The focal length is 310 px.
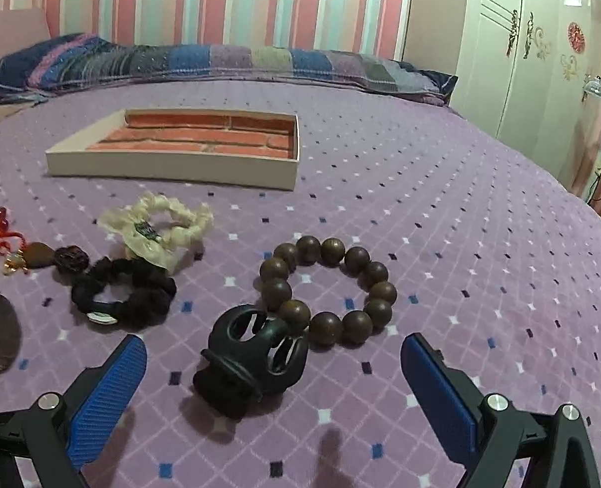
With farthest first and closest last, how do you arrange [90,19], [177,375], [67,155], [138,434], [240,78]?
1. [90,19]
2. [240,78]
3. [67,155]
4. [177,375]
5. [138,434]

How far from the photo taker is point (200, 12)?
132.7 centimetres

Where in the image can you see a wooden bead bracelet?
[329,290]

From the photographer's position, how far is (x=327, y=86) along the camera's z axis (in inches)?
44.76

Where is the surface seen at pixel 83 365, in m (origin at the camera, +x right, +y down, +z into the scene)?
(-0.122, 0.069, 0.134)

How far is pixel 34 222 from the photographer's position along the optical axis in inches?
8.65

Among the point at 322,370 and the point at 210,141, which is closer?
the point at 322,370

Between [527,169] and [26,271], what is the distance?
105.0 centimetres

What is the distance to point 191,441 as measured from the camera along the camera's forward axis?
0.396 ft

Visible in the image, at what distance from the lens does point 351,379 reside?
0.527 feet

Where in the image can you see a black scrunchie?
(124, 290)

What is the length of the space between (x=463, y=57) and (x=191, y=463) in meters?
1.70

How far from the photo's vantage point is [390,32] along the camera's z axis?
5.139 ft

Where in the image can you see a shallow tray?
(171,168)

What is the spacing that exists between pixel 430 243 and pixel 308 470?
0.23m

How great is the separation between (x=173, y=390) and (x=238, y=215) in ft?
0.57

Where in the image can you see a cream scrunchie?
(159,228)

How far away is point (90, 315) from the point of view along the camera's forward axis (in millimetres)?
150

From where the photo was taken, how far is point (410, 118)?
854 mm

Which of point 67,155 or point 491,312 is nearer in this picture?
point 491,312

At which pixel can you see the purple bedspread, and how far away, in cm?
[495, 233], 33.2 cm

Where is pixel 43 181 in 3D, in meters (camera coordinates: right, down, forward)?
(-0.327, -0.084, 0.288)
